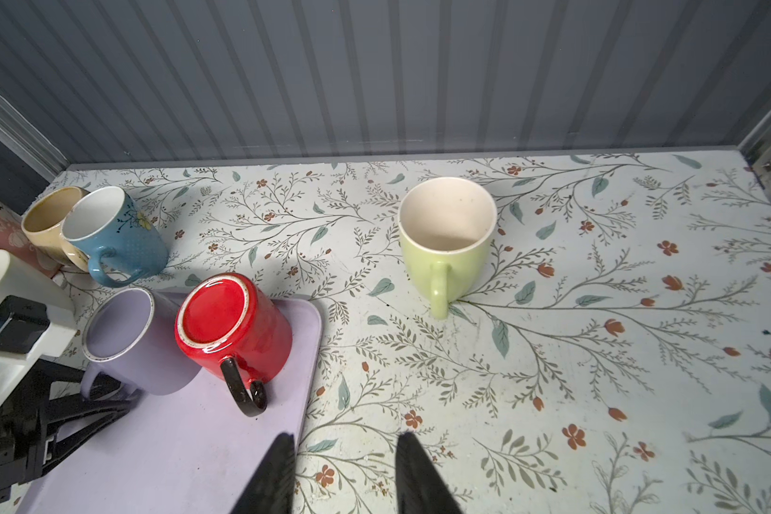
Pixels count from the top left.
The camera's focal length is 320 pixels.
Should a planner that only sees the right half of the picture be able to grasp the red mug located at column 232, row 330? no
Suppose another picture is butted against this photo's left edge. Is the red mug located at column 232, row 330 nearer that shared border than the opposite edge? yes
Suppose the photo fades out column by column, beginning on the right. Is the lavender tray located at column 140, row 496 gone before the middle of the picture? no
To reach the lavender tray located at column 140, row 496 from the image centre, should the gripper move towards or away from the image's left edge? towards
